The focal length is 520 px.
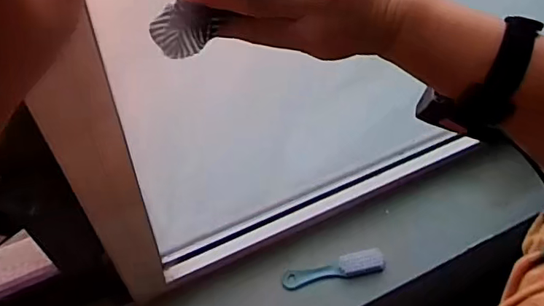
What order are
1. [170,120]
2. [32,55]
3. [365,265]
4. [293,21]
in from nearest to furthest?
[32,55]
[293,21]
[170,120]
[365,265]

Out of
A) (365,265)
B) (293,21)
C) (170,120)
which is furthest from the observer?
(365,265)

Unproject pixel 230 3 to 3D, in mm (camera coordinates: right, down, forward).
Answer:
(-28, -101, 349)

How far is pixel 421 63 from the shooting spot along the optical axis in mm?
395

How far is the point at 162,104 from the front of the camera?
0.72 m

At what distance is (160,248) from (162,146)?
0.462ft

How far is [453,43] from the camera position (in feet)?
1.22

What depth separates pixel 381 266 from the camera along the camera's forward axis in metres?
0.80

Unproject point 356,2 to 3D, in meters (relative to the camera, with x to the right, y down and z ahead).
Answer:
(0.060, -0.107, 0.370)

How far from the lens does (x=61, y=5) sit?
0.850 feet

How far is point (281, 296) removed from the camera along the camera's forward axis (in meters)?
0.78

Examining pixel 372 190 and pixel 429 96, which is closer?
pixel 429 96

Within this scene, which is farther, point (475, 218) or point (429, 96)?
point (475, 218)

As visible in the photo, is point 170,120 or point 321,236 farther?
point 321,236

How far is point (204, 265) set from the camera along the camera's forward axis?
2.496 feet

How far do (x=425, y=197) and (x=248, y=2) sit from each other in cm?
59.3

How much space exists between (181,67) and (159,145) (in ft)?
0.37

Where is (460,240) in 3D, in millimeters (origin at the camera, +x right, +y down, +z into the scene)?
(308, 142, 862)

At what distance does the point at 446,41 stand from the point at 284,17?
11.8 cm

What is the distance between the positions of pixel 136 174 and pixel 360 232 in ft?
1.25

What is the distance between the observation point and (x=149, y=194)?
0.72 m

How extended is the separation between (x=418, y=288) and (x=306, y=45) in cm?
54.7

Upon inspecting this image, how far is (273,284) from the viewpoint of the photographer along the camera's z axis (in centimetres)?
80.2
